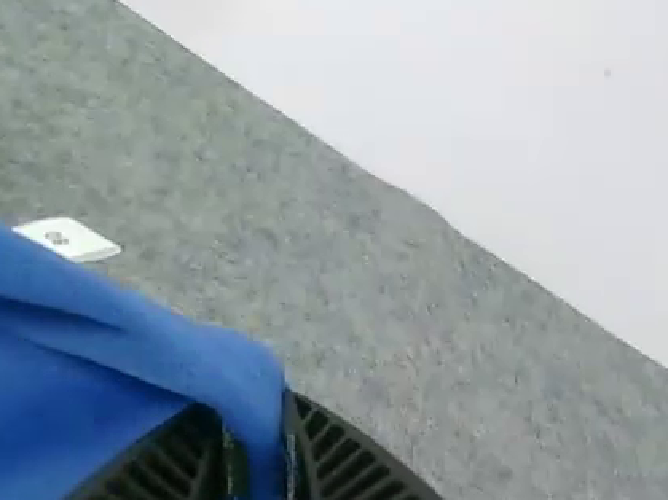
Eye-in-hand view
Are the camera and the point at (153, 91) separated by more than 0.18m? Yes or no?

Yes

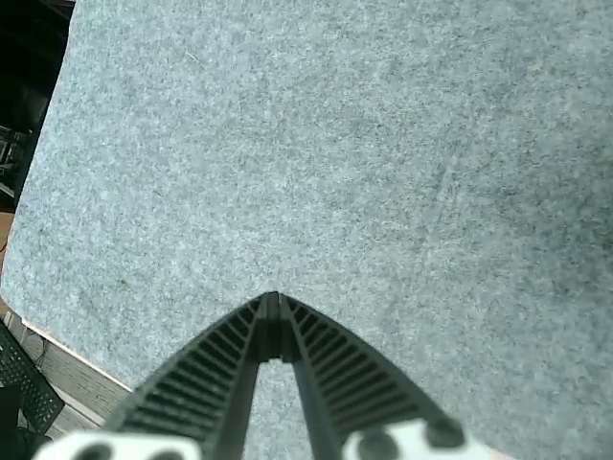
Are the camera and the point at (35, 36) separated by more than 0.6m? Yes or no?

Yes

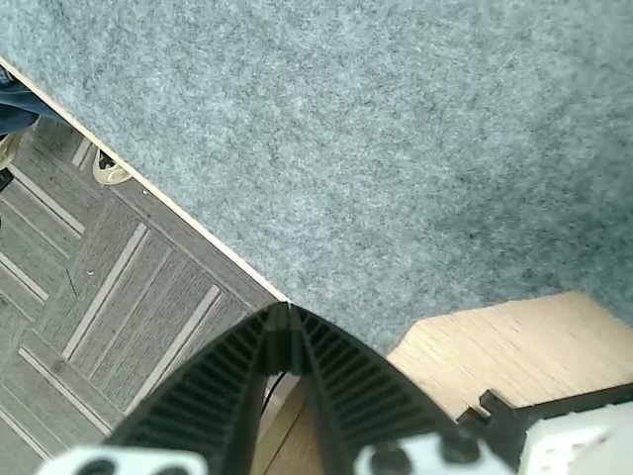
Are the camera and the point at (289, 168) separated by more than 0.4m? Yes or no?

No

